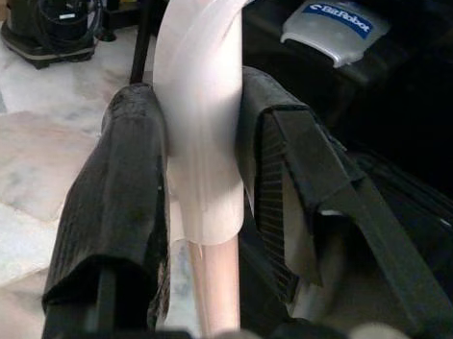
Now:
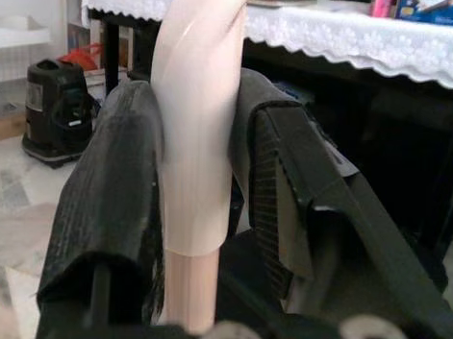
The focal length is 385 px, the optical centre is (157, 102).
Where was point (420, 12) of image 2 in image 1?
out of view
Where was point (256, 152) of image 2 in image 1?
on the gripper
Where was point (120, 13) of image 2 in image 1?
out of view
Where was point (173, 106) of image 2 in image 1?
moved
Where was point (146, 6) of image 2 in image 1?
out of view
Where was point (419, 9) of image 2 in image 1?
out of view
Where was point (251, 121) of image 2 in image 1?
on the gripper
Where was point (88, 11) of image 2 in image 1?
out of view
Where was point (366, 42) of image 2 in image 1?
out of view
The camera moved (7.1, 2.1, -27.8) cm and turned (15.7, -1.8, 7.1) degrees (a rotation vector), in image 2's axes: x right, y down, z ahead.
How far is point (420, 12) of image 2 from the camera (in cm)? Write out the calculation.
In image 1: out of view, so can't triangulate
Depth ≈ 92.6 cm
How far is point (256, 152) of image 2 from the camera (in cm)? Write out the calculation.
In image 1: it moves with the camera, so can't triangulate
Depth ≈ 7.8 cm
